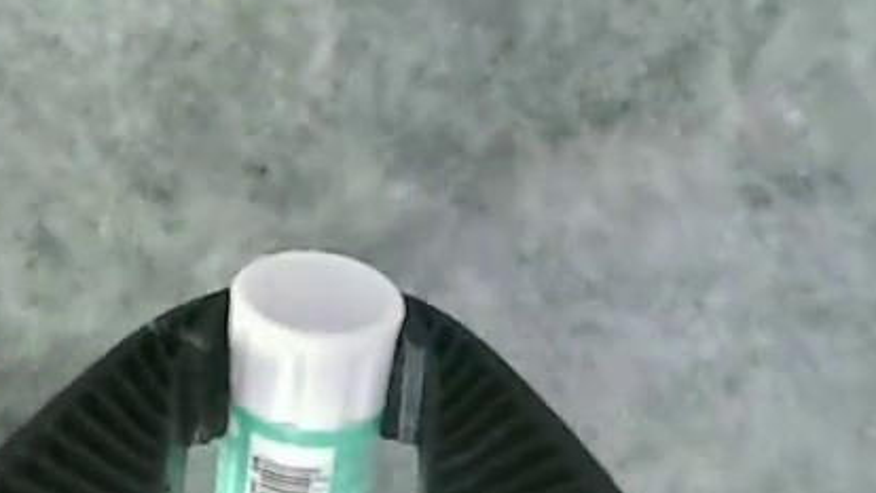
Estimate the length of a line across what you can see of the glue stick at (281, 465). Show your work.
True size ~ 1.9 cm
Endpoints: (219, 460), (370, 474)
Size in pixels = sqrt((370 - 219)**2 + (474 - 460)**2) = 152 px
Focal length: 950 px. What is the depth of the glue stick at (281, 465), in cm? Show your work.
Depth = focal length * true size / size in pixels = 950 * 1.9 / 152 = 11.9 cm
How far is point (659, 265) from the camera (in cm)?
13.5
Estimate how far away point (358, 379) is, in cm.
11.5
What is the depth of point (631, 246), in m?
0.14
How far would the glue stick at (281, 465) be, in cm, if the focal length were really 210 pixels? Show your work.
Depth = focal length * true size / size in pixels = 210 * 1.9 / 152 = 2.6 cm
